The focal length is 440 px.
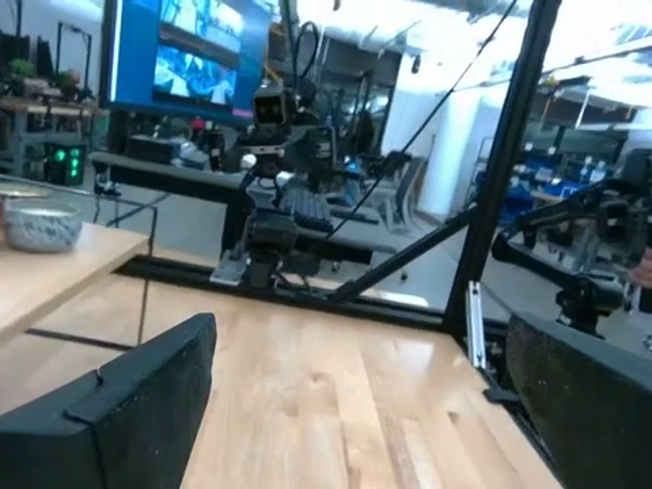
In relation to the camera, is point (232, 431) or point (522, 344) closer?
point (522, 344)

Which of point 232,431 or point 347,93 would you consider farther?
point 347,93

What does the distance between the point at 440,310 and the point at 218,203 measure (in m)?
0.583

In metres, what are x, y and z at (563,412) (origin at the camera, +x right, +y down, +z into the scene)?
(0.046, 0.033, 0.086)

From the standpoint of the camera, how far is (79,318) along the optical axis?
56.9 cm

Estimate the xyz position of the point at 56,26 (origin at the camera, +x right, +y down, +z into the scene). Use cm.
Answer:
(-265.4, -214.4, 423.4)

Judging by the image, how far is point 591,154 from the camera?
478.2 centimetres

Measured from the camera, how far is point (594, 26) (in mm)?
4307

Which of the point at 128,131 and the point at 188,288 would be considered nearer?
the point at 188,288

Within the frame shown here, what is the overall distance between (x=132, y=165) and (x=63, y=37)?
430.5 cm

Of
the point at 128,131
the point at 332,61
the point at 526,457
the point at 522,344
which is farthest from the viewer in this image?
the point at 332,61

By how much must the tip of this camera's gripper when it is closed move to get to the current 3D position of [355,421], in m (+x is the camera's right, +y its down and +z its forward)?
(0.025, 0.178, 0.380)

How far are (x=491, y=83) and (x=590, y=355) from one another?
199.48 inches

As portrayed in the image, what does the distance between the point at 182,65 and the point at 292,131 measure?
73.0cm

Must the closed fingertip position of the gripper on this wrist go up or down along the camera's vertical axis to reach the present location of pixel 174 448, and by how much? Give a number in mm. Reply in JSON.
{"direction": "down", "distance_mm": 19}

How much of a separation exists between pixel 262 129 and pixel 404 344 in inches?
15.87

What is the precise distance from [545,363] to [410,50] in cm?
507.7

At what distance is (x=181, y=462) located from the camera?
0.087m

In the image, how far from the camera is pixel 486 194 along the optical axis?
0.744 metres

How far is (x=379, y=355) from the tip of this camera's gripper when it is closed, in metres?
0.576

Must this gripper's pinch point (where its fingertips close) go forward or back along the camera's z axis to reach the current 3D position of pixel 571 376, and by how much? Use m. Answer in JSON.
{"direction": "back", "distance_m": 0.027}

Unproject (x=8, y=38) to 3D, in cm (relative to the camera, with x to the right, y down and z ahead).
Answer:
(-289.7, -187.8, 391.6)

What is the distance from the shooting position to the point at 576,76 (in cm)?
466.4

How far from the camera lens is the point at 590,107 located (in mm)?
4729

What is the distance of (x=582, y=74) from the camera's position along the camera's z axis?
462.7 centimetres

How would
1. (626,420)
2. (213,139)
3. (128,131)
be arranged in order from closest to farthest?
(626,420) → (213,139) → (128,131)

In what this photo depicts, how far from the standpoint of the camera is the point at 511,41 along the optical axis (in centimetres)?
443.7
